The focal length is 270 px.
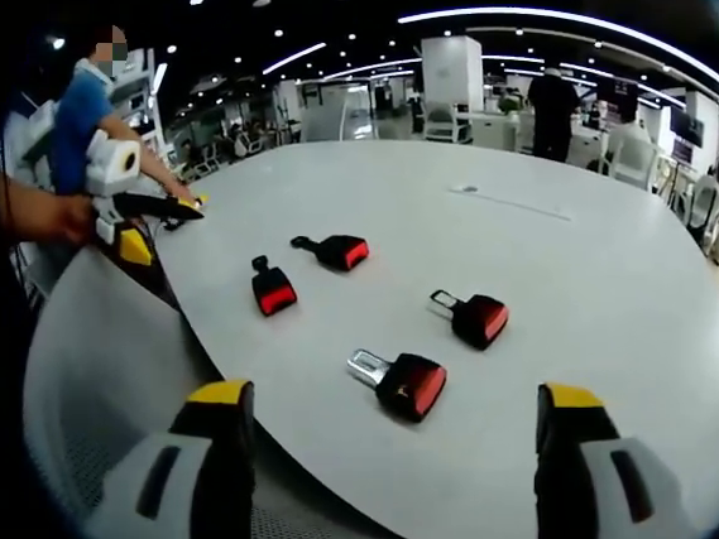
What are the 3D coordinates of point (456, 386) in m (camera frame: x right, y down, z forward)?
(0.086, 0.107, 0.214)

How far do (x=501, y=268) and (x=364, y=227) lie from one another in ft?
0.822

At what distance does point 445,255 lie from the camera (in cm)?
37.9

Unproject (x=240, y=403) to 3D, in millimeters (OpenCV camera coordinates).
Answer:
(-45, 49, 83)

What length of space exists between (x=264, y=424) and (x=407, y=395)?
0.443 ft

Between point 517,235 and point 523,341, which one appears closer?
point 523,341

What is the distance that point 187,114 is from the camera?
14.872 feet

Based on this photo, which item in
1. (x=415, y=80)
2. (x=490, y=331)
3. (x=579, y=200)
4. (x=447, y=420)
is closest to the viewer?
(x=447, y=420)

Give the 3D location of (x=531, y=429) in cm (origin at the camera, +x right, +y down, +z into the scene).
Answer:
(14.1, 13.7, 16.0)

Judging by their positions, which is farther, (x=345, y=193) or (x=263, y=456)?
(x=345, y=193)

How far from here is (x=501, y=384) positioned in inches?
8.04

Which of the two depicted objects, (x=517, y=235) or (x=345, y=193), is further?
(x=345, y=193)

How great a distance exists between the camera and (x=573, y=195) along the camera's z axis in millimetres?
535

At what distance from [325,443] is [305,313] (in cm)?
16.5

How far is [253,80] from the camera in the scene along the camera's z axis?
16.532 ft

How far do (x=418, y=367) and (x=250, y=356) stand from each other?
0.613 feet

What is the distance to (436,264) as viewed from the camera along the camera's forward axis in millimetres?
365

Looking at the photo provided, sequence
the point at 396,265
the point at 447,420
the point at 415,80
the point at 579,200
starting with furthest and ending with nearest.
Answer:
the point at 415,80, the point at 579,200, the point at 396,265, the point at 447,420

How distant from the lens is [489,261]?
1.158 ft

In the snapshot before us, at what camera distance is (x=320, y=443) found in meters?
0.188

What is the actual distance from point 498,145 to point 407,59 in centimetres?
378.9

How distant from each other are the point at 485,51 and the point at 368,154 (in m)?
5.556

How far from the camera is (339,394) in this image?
0.227 meters
